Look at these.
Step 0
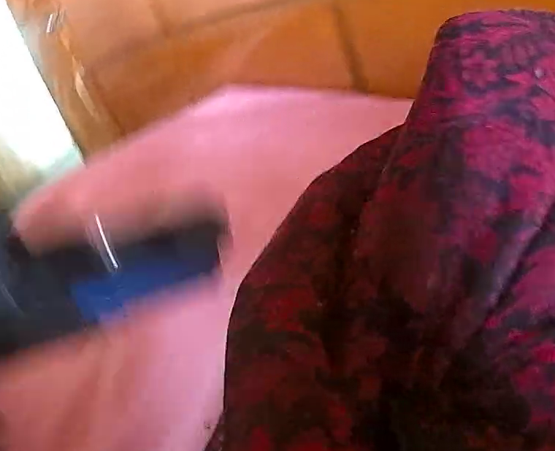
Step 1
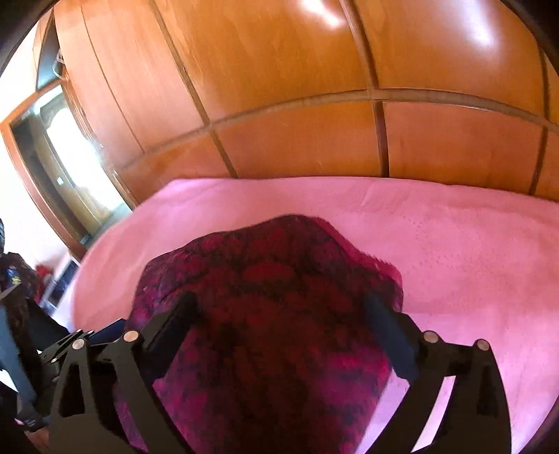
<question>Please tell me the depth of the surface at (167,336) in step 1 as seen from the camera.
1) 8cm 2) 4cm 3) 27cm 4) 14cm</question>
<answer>1</answer>
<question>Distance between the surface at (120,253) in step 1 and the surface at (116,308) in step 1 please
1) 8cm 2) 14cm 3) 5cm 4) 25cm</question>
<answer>2</answer>
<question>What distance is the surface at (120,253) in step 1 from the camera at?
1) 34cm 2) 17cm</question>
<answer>1</answer>
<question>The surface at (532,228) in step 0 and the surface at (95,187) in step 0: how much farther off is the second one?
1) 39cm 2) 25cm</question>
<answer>1</answer>
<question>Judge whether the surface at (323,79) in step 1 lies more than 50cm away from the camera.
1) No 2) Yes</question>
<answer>1</answer>
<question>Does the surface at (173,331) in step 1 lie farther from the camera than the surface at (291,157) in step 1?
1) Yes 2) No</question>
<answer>2</answer>
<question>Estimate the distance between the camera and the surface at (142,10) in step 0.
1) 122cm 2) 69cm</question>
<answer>2</answer>
